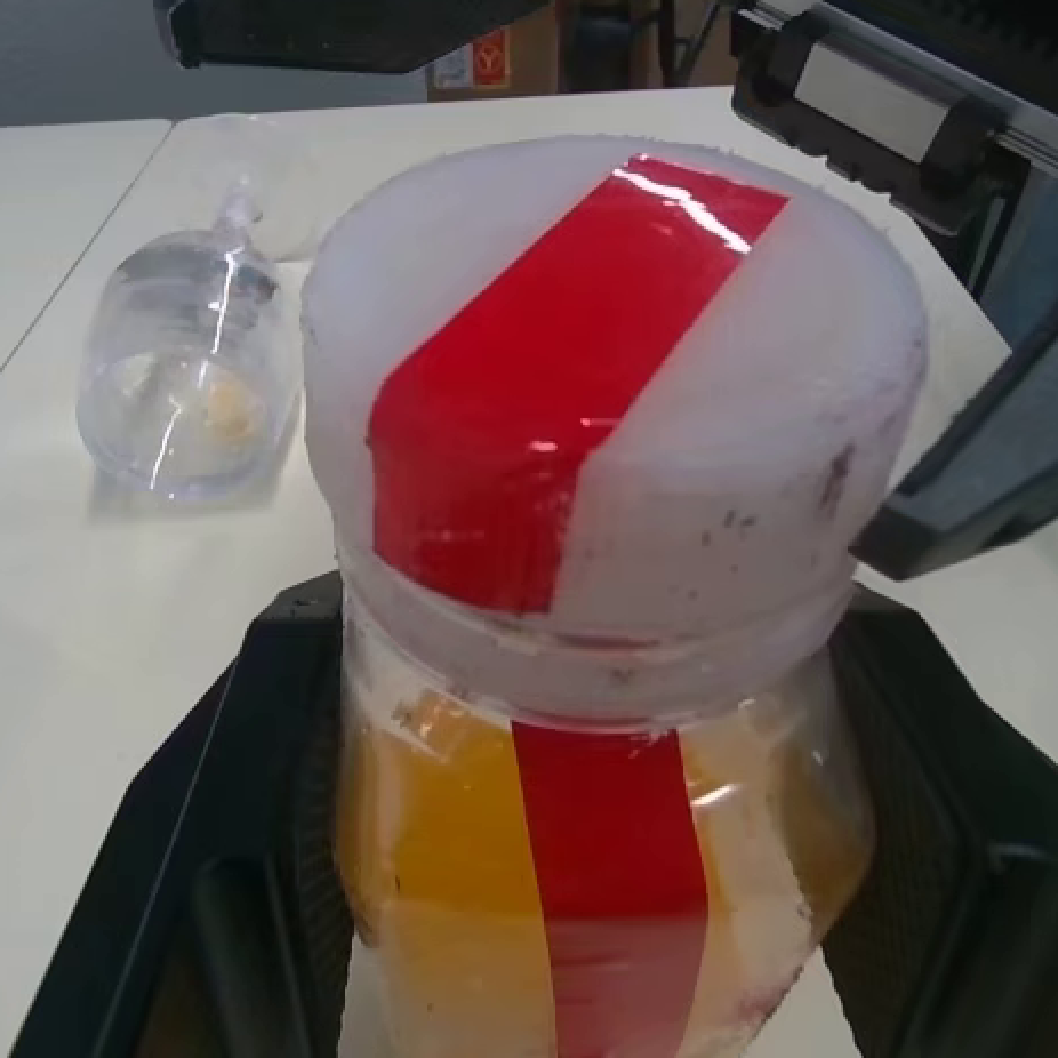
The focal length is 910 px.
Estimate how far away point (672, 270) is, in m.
0.060
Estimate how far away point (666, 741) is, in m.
0.063
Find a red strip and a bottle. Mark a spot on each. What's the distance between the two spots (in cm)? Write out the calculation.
Red strip: at (611, 835), depth ≈ 6.1 cm
Bottle: at (615, 366), depth ≈ 5.7 cm
Offset across the image ≈ 3.1 cm
Depth offset = 6.1 - 5.7 = 0.4 cm
Straight-line distance = √(offset across the image² + depth offset²) = √(3.1² + 0.4²) = 3.1 cm
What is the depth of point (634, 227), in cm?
6.3
